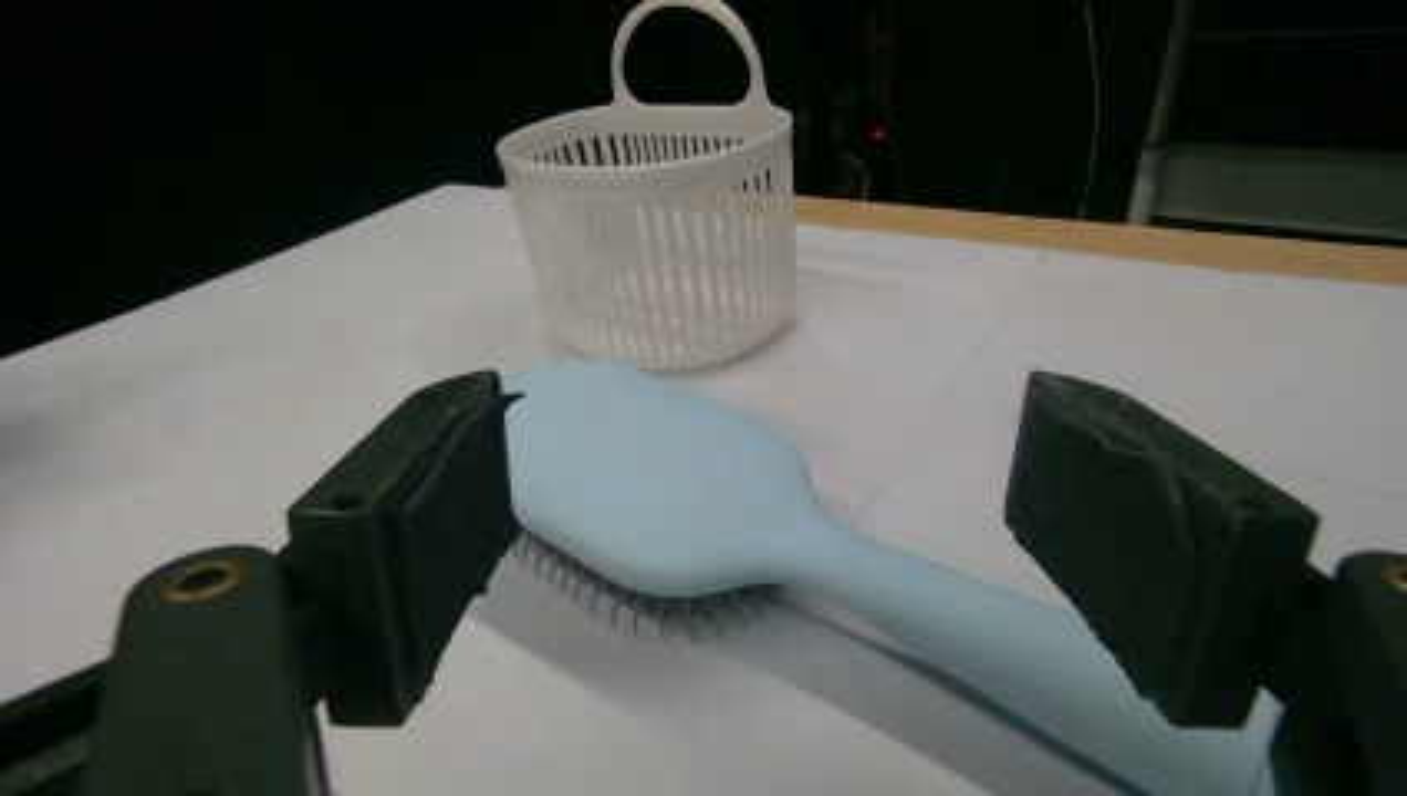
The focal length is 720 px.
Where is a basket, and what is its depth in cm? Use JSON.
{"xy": [648, 184], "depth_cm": 25.8}
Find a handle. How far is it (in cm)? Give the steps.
Location: (1013, 645)
Edge pixels: (1008, 708), (1052, 607)
Size in pixels = √((1052 - 1008)² + (708 - 607)²) = 110 px
Real size ≈ 2.4 cm
Depth = focal length · real size / size in pixels = 720 · 2.4 / 110 = 15.7 cm
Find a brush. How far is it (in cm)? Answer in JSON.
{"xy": [662, 482], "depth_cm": 19.4}
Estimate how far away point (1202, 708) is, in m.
0.072
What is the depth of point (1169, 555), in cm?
7.3
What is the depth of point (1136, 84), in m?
1.335
